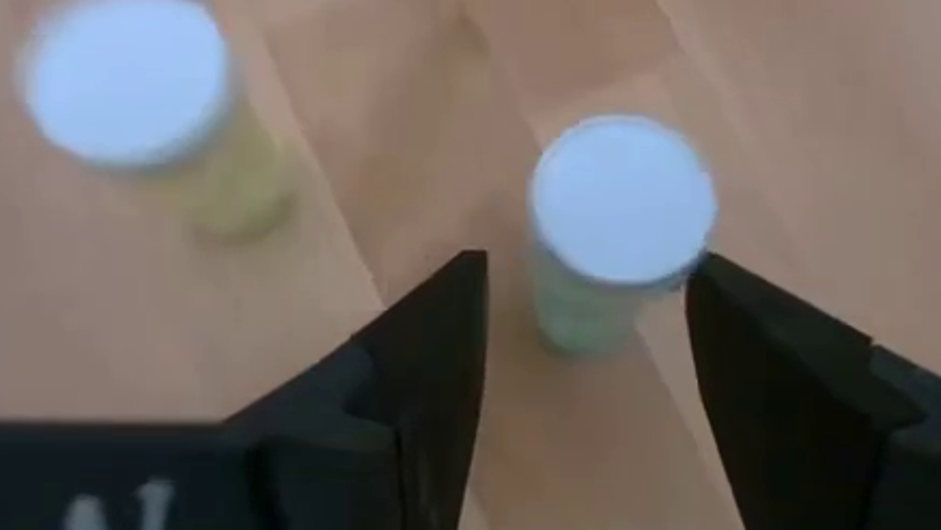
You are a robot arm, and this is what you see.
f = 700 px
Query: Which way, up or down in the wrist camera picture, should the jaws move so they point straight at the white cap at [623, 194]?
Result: Up.
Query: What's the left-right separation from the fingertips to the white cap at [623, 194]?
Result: Right 0.4 centimetres.
